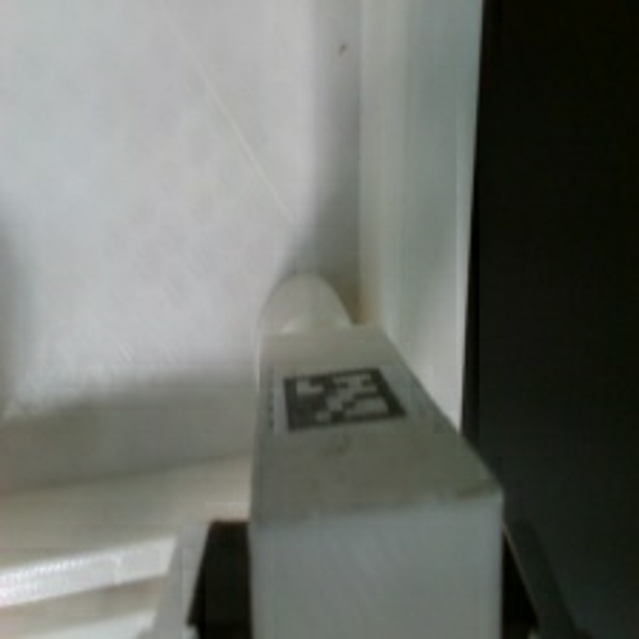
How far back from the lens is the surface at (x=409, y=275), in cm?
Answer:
~13.0 centimeters
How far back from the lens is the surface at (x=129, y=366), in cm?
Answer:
~14.7 centimeters
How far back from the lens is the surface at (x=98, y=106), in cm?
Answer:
~13.3 centimeters
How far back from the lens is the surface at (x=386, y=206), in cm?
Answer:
~12.6 centimeters
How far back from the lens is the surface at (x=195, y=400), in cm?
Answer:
~15.2 centimeters
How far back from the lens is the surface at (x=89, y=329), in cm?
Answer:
~14.3 centimeters
